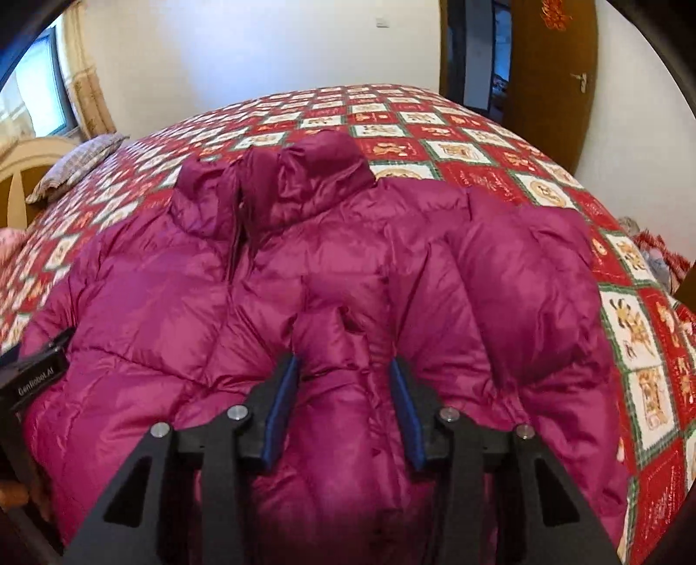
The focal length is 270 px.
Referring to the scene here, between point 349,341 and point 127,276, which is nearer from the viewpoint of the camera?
point 349,341

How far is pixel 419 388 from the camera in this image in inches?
3.46

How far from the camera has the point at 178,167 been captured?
32.9 cm

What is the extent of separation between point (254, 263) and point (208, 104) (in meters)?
2.029

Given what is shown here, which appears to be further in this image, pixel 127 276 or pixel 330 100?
pixel 330 100

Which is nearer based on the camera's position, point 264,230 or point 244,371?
point 244,371

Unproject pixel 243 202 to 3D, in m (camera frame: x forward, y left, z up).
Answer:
(0.166, 0.066, 0.064)

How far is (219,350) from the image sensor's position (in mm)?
118

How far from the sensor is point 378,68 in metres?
1.337

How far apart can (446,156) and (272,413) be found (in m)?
0.325

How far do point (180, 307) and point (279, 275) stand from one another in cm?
6.2

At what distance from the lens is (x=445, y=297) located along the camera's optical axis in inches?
4.81

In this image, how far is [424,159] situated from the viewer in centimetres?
26.8

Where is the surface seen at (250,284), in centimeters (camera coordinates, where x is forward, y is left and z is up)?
(14.1, 5.0, 0.6)

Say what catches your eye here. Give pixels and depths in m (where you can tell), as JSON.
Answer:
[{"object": "brown door", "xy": [553, 87]}, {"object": "magenta puffer jacket", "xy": [305, 270], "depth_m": 0.143}]

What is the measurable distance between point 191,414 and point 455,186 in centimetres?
22.1

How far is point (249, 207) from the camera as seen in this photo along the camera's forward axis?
0.542 feet

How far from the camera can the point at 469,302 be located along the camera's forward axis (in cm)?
12.0
